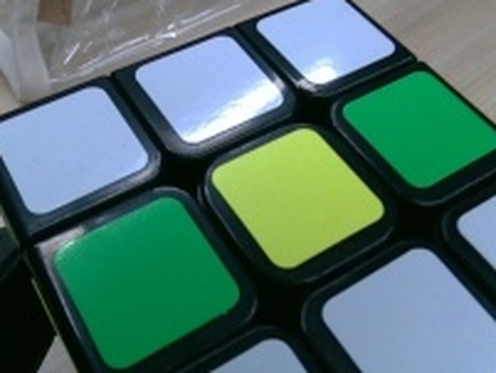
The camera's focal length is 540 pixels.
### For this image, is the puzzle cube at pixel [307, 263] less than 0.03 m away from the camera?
No

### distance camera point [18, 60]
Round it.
Around 18 cm

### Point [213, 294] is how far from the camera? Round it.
Around 6 cm

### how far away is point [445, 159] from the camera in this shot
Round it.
Around 7 cm

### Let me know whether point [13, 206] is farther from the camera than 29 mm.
Yes

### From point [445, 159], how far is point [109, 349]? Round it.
Around 5 cm

